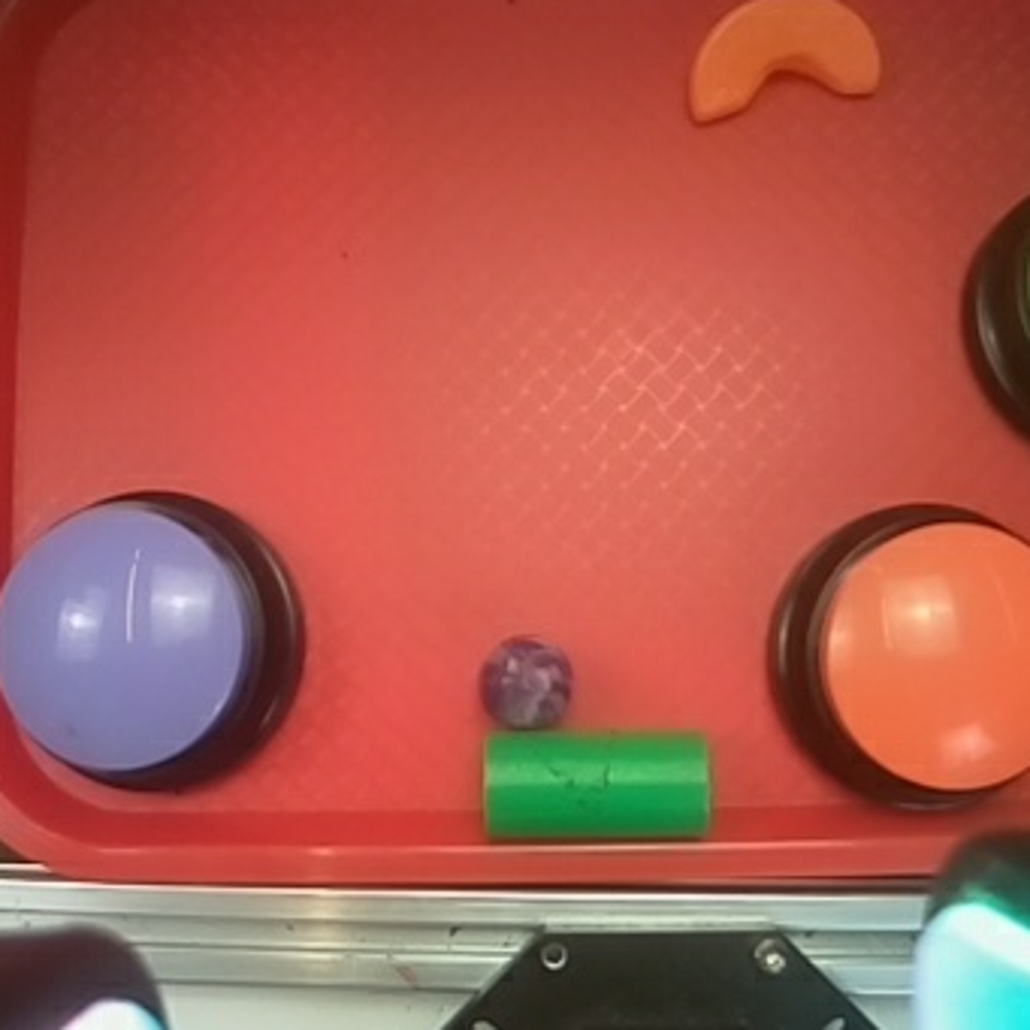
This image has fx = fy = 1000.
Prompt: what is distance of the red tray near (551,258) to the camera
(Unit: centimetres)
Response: about 30.0 cm

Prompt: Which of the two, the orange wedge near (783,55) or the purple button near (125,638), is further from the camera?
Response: the orange wedge

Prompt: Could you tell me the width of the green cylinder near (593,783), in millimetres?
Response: about 27 mm

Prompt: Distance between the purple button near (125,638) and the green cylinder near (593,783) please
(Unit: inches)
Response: about 5.0 in

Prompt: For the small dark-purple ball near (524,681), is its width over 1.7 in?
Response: no

